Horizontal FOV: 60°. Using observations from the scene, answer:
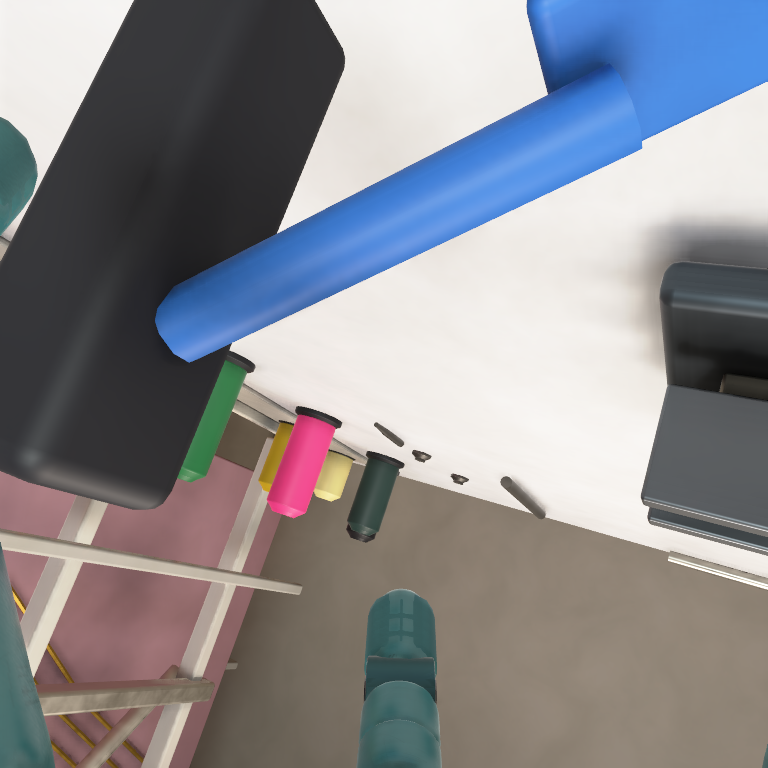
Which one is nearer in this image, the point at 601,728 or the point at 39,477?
the point at 39,477

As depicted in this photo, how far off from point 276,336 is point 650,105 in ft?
2.686

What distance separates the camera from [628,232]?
41.4 centimetres

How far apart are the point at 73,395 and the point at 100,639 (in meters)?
2.450

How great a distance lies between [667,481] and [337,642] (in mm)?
3467

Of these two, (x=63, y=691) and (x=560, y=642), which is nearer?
(x=63, y=691)

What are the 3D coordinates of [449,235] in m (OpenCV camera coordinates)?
(0.015, -0.034, 0.155)

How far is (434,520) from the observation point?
11.864 feet

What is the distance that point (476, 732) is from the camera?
317.1 cm

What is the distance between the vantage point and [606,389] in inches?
27.67

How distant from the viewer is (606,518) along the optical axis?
61.00 inches

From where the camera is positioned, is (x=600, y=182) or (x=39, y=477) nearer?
(x=39, y=477)

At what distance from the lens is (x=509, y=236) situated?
0.467 metres

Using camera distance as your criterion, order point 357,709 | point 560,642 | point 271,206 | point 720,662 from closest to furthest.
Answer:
point 271,206 < point 720,662 < point 560,642 < point 357,709

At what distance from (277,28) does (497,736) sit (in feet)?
11.374

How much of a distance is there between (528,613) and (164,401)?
3369mm

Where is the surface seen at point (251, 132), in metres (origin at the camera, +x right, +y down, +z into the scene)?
(-0.037, -0.070, 0.185)

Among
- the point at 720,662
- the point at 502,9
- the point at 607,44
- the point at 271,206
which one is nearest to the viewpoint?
the point at 607,44

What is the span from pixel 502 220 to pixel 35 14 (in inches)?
12.32

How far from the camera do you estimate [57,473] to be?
153mm

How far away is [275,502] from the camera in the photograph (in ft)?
4.631

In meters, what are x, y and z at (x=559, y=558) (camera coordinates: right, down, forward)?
(0.863, 0.858, 3.296)

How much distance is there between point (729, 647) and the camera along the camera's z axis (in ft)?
9.493
